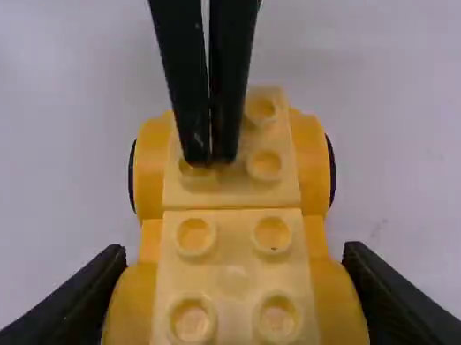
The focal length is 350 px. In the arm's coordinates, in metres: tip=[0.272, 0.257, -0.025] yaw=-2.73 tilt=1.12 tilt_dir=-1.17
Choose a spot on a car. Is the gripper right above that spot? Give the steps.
Car: pixel (231, 230)
Going straight down, the gripper lands at: (239, 264)
Offset right in the image ≈ -0.002 m
Offset up in the image ≈ 0.001 m
Image right, in the arm's axes = (cos(yaw), sin(yaw)) = (cos(-2.73), sin(-2.73)) = (-0.916, -0.400)
Image up, in the arm's axes = (-sin(yaw), cos(yaw)) = (0.400, -0.916)
Move = offset right * image right + offset up * image up = -0.002 * (-0.916, -0.400) + 0.001 * (0.400, -0.916) = (0.002, 0.000) m
New position = tip + move = (0.272, 0.257) + (0.002, 0.000) = (0.274, 0.257) m
Length of the move = sqrt(0.002^2 + 0.000^2) = 0.002 m
Lined up (within 0.02 m)? 0.002 < 0.02, so yes
